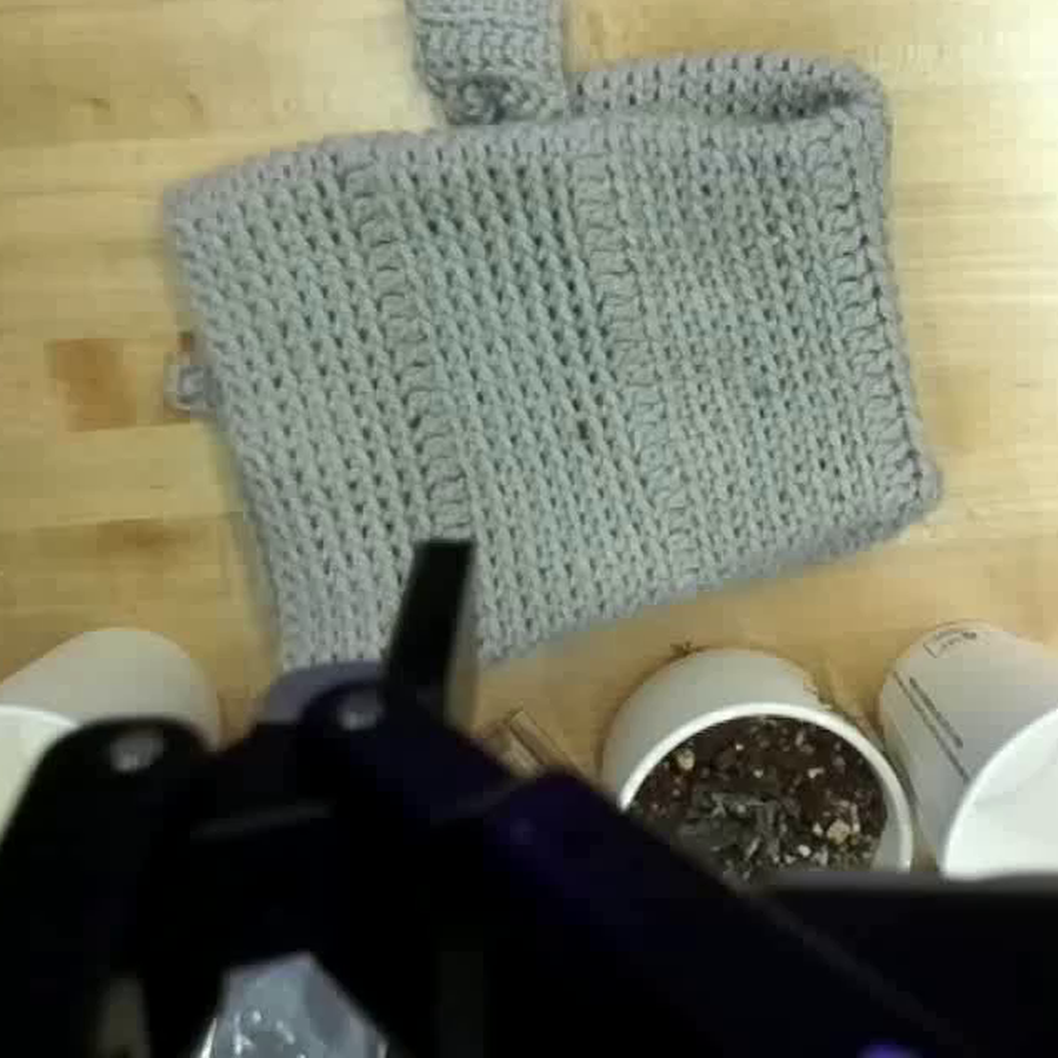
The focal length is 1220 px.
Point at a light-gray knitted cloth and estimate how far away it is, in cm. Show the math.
Position in the image: (548, 314)
Opposite edges: (176, 368), (886, 150)
Span in pixels = √((886 − 176)² + (368 − 150)²) = 743 px
Actual span ≈ 20.4 cm
Distance = focal length × actual span ÷ span in pixels = 1220 × 20.4 ÷ 743 = 33.5 cm
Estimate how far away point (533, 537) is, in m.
0.335
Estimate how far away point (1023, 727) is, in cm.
28.5
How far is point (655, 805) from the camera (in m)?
0.333
